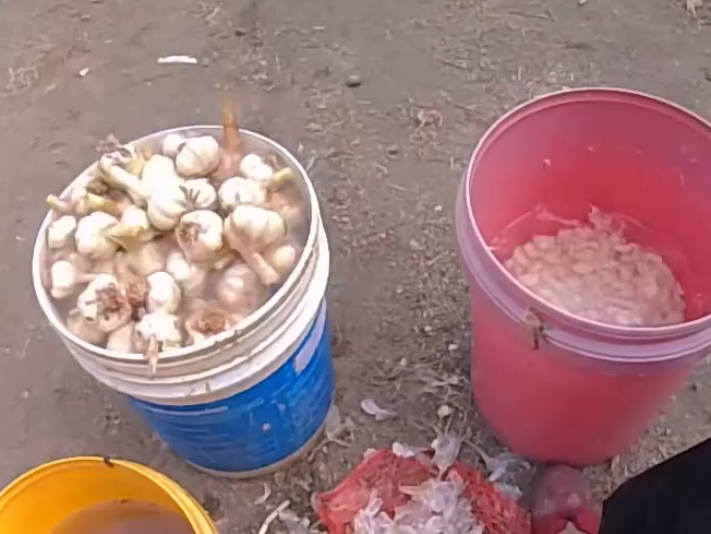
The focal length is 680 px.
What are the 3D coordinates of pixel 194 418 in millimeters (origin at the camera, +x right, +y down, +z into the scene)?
(-168, 163, 689)

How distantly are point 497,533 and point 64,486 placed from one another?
48.9cm

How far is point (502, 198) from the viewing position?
0.74 meters

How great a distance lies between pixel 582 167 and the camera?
760mm

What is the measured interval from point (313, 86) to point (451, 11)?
40.5 centimetres

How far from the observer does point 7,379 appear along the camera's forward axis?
0.96m

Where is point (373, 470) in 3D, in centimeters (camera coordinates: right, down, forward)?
(2.5, 25.3, 81.2)

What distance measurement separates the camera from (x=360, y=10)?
1.49 meters

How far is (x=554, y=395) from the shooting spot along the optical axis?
25.47 inches

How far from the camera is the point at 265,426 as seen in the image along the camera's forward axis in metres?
0.73

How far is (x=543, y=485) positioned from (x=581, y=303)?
0.23 m

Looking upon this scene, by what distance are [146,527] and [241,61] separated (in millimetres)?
1019

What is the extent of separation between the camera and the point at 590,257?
0.81 meters

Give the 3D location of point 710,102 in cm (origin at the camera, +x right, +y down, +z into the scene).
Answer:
(72.6, -31.6, 120.3)

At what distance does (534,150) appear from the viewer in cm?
71.9

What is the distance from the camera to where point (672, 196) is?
733mm
